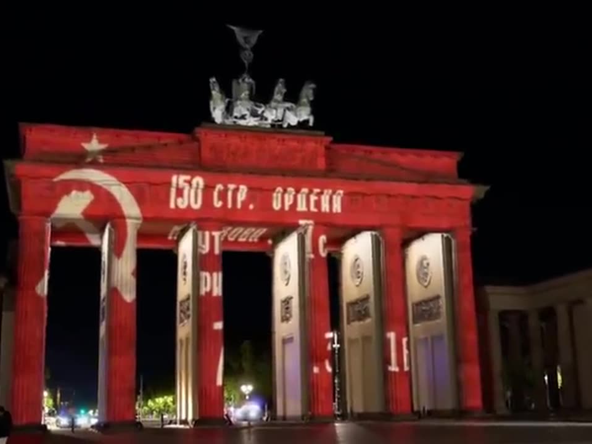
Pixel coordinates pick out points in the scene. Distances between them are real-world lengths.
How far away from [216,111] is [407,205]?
11.4m

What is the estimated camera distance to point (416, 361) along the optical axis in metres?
50.6

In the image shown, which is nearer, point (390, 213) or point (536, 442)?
point (536, 442)

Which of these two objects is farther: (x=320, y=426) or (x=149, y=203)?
(x=149, y=203)

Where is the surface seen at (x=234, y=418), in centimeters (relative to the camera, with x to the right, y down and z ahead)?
(-370, 1173, 5213)

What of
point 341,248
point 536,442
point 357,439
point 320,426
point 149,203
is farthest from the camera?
point 341,248

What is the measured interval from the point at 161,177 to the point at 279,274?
1011 centimetres

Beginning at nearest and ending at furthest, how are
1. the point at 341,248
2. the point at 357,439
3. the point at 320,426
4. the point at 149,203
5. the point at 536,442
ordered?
the point at 536,442 → the point at 357,439 → the point at 320,426 → the point at 149,203 → the point at 341,248

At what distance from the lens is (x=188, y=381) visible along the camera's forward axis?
45181mm

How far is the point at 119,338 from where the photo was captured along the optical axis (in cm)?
4208

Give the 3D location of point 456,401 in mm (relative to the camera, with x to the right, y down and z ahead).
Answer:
(8522, 9504, 45959)

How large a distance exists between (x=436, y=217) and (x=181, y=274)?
14.2 meters

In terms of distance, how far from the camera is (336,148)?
4708 cm

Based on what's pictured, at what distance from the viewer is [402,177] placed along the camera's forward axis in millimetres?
47009

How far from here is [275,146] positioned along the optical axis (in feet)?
150

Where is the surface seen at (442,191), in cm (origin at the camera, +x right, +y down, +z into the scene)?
(802, -167, 4744)

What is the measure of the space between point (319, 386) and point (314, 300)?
442cm

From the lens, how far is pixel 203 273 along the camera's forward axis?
1727 inches

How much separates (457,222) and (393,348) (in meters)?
7.84

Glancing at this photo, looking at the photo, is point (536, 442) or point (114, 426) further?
point (114, 426)

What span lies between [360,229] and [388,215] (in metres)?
1.83

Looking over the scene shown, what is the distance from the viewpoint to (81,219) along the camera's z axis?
43547 mm

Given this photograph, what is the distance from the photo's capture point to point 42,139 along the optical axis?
43099 millimetres
